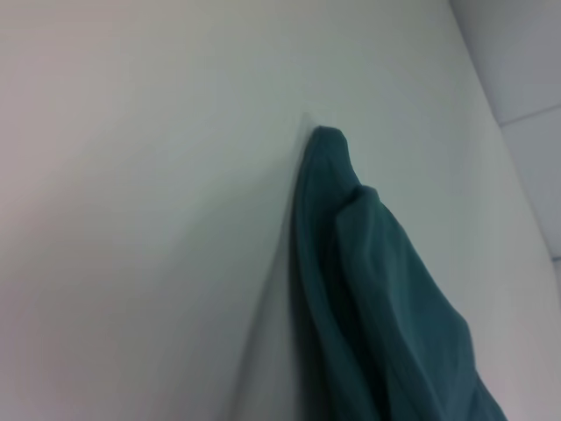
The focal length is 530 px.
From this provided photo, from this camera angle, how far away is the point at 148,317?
0.549ft

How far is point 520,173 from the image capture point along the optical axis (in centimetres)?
103.0

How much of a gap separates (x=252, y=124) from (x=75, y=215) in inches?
4.53

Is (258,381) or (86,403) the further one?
(258,381)

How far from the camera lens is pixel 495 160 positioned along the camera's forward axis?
843mm

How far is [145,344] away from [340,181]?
17.0 centimetres

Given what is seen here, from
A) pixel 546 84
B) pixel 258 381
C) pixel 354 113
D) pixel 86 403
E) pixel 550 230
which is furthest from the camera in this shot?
pixel 550 230

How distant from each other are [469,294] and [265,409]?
34.9 centimetres

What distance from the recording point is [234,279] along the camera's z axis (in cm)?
20.9

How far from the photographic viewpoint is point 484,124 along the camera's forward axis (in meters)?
0.839

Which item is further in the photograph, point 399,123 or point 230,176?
point 399,123

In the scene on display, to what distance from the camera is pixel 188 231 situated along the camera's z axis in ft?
0.635

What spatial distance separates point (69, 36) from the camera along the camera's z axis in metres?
0.169

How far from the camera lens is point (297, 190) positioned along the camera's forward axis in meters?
0.269

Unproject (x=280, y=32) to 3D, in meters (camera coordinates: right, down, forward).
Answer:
(0.003, -0.102, 0.301)

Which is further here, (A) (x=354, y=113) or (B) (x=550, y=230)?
(B) (x=550, y=230)

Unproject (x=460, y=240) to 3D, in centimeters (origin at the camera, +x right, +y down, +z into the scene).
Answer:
(18.1, 2.7, 52.4)

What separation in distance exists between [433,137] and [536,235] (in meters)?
0.626

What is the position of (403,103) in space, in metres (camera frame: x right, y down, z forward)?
(0.116, -0.099, 0.481)

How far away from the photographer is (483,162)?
745 millimetres

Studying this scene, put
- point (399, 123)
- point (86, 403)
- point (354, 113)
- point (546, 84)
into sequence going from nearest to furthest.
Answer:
point (86, 403) < point (354, 113) < point (399, 123) < point (546, 84)

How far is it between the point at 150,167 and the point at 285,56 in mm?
143

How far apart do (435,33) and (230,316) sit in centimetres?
60.0
